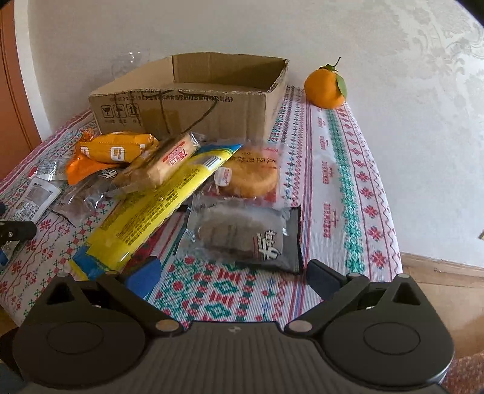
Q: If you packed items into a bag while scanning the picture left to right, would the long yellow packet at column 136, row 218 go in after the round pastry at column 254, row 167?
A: no
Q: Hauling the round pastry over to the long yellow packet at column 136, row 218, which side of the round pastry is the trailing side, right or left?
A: right
